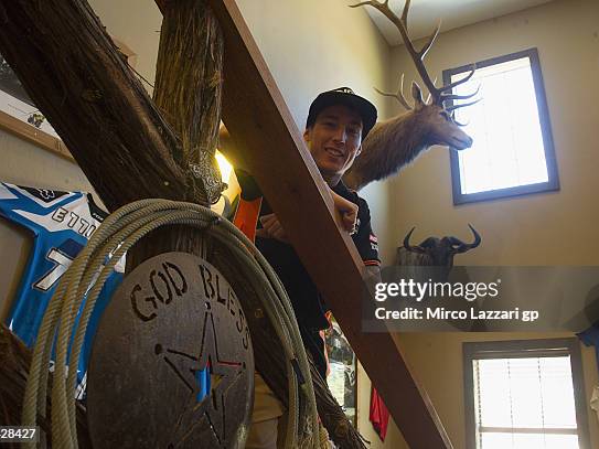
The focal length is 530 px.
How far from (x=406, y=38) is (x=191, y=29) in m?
3.73

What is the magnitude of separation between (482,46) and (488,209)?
6.08 feet

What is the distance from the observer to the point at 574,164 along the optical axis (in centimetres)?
478

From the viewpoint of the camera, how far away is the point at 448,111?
4.13m

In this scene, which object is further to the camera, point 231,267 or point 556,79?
point 556,79

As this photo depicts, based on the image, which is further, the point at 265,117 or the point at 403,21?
the point at 403,21

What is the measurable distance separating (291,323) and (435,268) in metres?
3.98

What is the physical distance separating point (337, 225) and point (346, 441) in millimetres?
479

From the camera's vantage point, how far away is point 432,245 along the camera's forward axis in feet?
15.4

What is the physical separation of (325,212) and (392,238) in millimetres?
4411

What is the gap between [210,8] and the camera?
85 centimetres

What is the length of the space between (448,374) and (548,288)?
1.10 meters

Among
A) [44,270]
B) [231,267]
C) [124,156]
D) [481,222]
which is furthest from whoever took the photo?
[481,222]

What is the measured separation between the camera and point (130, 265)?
759 millimetres

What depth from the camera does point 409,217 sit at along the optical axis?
5356 millimetres

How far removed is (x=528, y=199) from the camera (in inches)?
192

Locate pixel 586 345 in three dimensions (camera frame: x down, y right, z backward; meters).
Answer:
(0.94, 2.22, -4.13)

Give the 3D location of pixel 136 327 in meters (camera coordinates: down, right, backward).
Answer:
(0.11, -0.17, -0.56)

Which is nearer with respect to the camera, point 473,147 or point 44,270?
point 44,270

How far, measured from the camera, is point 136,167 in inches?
27.7

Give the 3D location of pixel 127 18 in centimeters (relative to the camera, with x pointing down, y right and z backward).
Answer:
(-84, -70, -217)

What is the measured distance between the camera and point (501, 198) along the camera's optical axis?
501 cm

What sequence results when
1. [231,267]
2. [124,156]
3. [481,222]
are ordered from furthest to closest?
[481,222], [231,267], [124,156]
